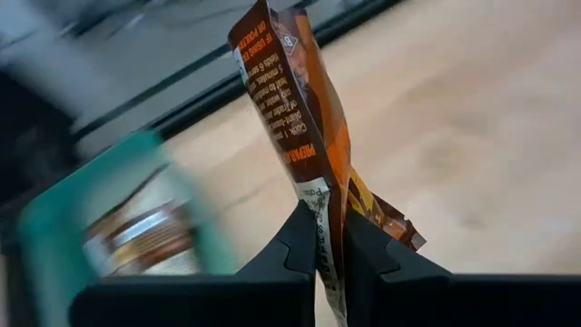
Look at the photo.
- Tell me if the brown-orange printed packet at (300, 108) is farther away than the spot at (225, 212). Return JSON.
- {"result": false}
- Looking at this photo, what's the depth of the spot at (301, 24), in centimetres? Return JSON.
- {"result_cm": 7.4}
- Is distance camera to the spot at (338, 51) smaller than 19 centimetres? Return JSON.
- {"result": false}
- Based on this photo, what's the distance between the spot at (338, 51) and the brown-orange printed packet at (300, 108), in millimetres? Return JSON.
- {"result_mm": 311}
